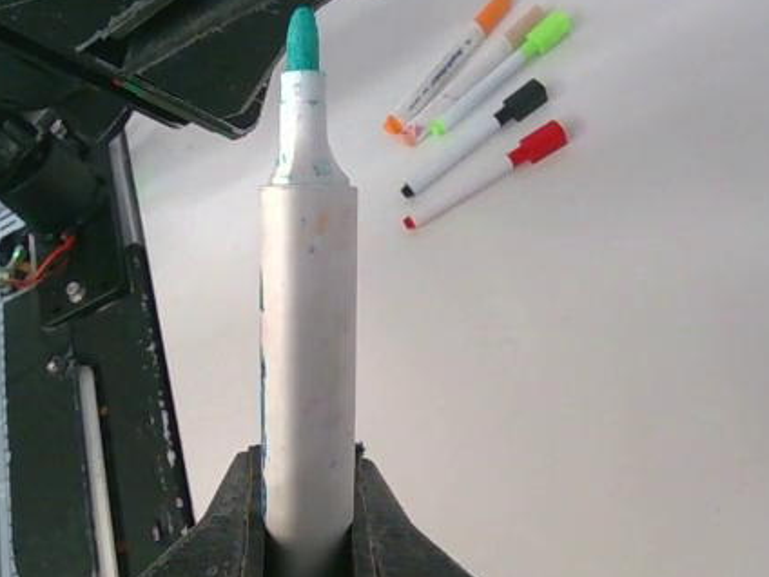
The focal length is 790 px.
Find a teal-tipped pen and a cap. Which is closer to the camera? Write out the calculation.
Teal-tipped pen: pixel (300, 28), depth: about 9.1 cm
Cap: pixel (546, 140), depth: about 45.1 cm
Compare the depths: 9.1 < 45.1
Closer to the camera: teal-tipped pen
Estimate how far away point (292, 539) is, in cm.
9.8
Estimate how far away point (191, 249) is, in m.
0.54
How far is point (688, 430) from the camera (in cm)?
36.2
